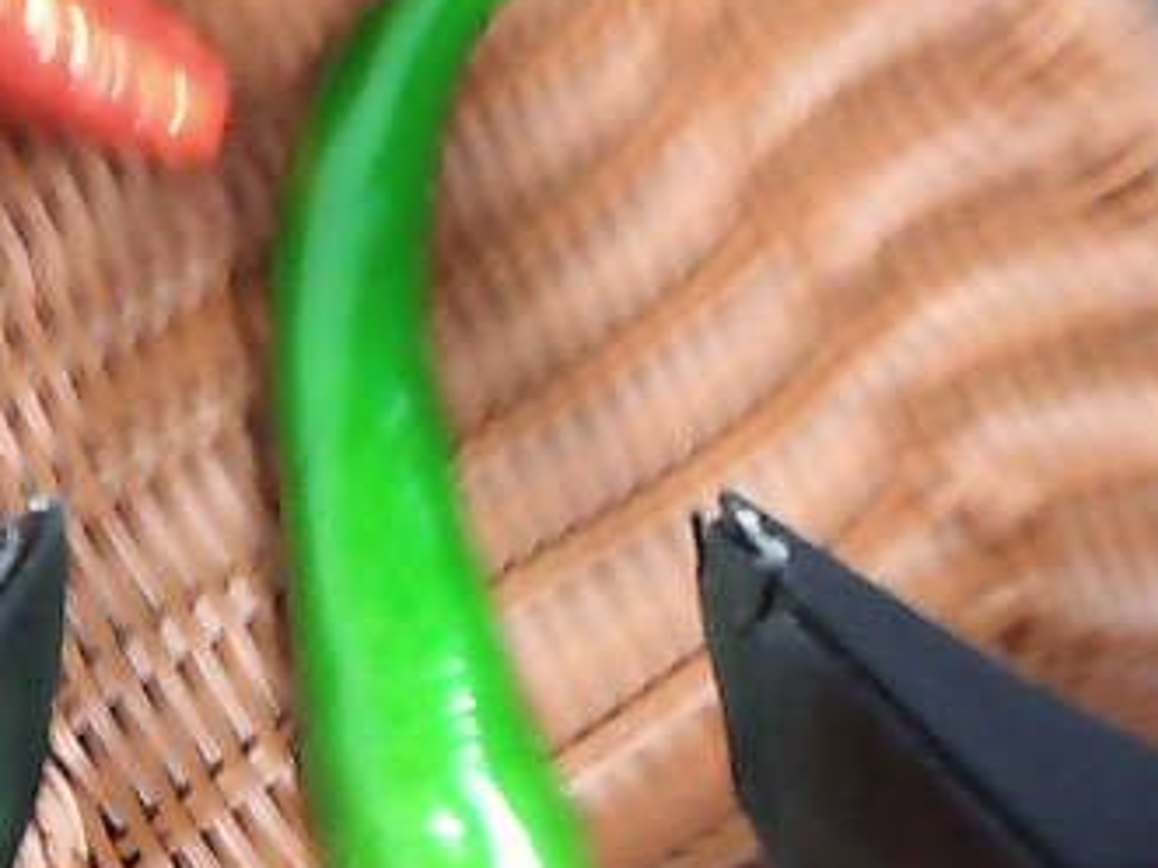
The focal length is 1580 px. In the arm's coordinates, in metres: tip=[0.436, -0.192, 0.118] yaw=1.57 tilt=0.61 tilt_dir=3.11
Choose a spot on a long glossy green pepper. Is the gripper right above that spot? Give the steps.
Long glossy green pepper: pixel (400, 551)
Going straight down, the gripper lands at: (380, 583)
Error right in the picture ≈ 0.002 m
Error up in the picture ≈ 0.004 m
Picture right, in the arm's axes = (cos(yaw), sin(yaw)) = (cos(1.57), sin(1.57)) = (0.001, 1.000)
Picture up, in the arm's axes = (-sin(yaw), cos(yaw)) = (-1.000, 0.001)
Move = error right * picture right + error up * picture up = 0.002 * (0.001, 1.000) + 0.004 * (-1.000, 0.001) = (-0.004, 0.002) m
New position = tip + move = (0.436, -0.192) + (-0.004, 0.002) = (0.432, -0.190) m
Length of the move = sqrt((-0.004)^2 + 0.002^2) = 0.004 m
Lined up (within 0.02 m)? 0.004 < 0.02, so yes
